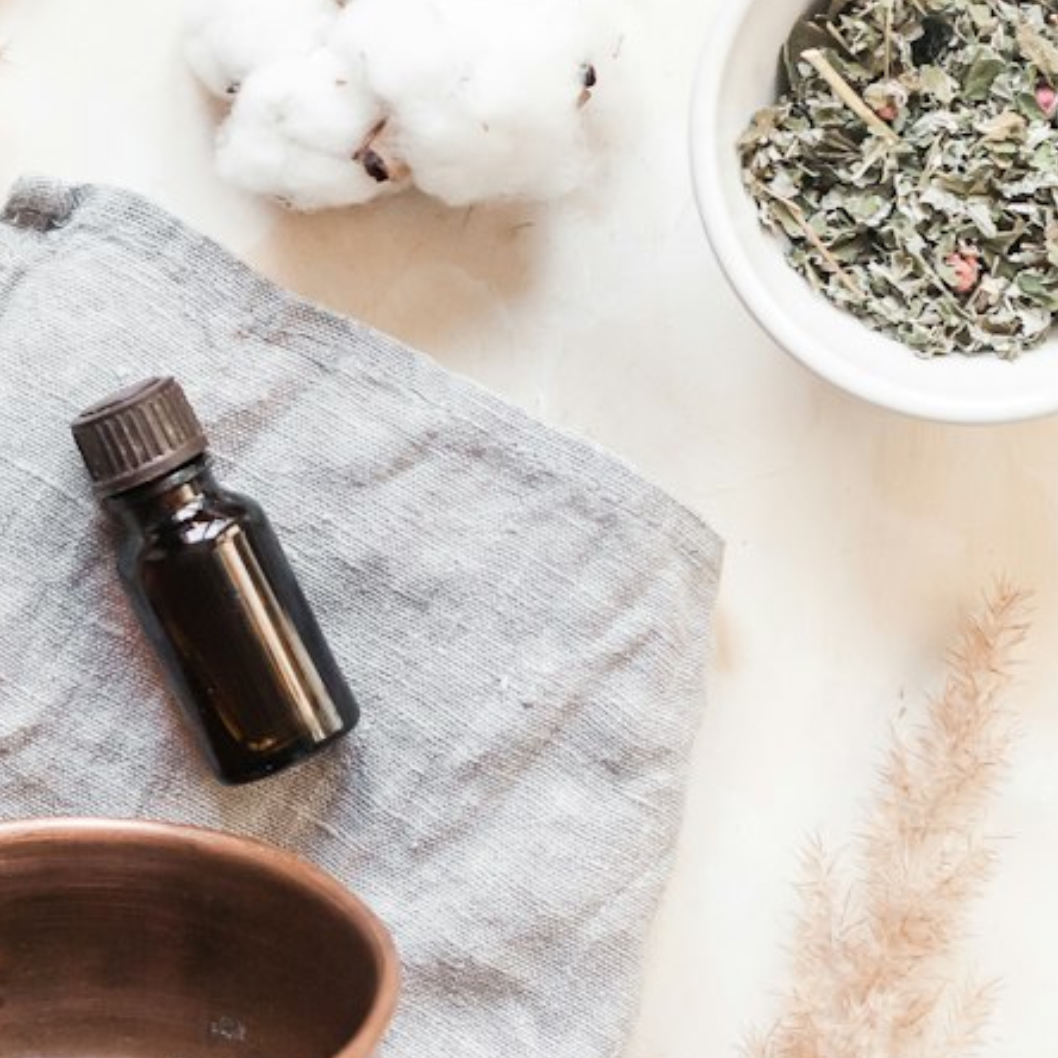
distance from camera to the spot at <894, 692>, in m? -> About 0.488 m
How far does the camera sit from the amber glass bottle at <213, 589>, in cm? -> About 44.6 cm
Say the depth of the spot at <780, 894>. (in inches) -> About 19.2 in
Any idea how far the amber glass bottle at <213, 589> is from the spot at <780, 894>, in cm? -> About 11.8 cm
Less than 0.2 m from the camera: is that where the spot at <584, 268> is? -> No
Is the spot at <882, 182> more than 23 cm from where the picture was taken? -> Yes
